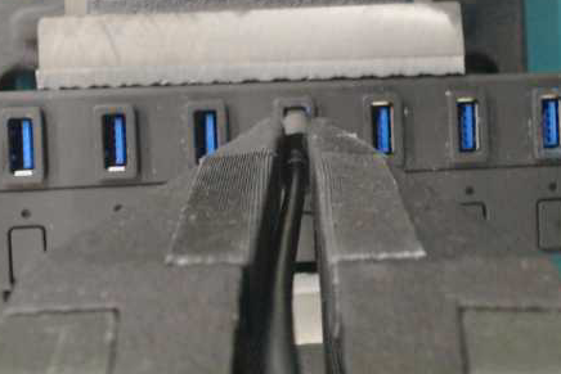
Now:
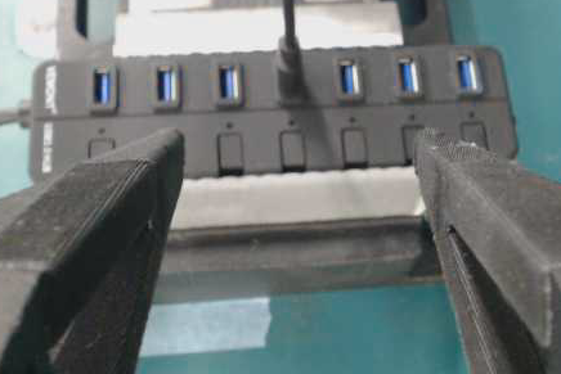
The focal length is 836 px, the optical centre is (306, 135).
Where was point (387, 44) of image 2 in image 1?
[442, 71]
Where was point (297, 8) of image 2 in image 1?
[312, 3]
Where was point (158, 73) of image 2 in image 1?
[105, 120]
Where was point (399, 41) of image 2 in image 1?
[459, 67]
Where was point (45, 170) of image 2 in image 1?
out of view
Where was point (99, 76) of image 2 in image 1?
[17, 125]
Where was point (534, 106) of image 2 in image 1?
out of view
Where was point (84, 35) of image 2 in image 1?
out of view
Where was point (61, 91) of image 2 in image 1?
out of view
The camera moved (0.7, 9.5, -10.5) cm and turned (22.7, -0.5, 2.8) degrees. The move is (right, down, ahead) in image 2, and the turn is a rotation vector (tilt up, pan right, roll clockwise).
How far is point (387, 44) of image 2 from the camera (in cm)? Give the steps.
In image 1: (442, 71)
Lens distortion: small
Corrected for the turn = (442, 71) rotated by (-22.7, 0.5, -2.8) degrees = (461, 405)
Shift in y = 405 - 44 = 361 px
Pixels from centre = 405 - 135 = 270 px
Depth = (focal length · move down - pixels from centre · move ahead) / shift = (836 · 9.5 - 270 · (-10.5)) / 361 = (7942 - (-2835)) / 361 = 10777 / 361 = 29.9 cm
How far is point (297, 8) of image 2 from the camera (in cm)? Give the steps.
In image 1: (312, 3)
Lens distortion: small
Corrected for the turn = (312, 3) rotated by (-22.7, 0.5, -2.8) degrees = (321, 339)
Shift in y = 339 - 8 = 331 px
Pixels from centre = 339 - 135 = 204 px
Depth = (focal length · move down - pixels from centre · move ahead) / shift = (836 · 9.5 - 204 · (-10.5)) / 331 = (7942 - (-2142)) / 331 = 10084 / 331 = 30.5 cm
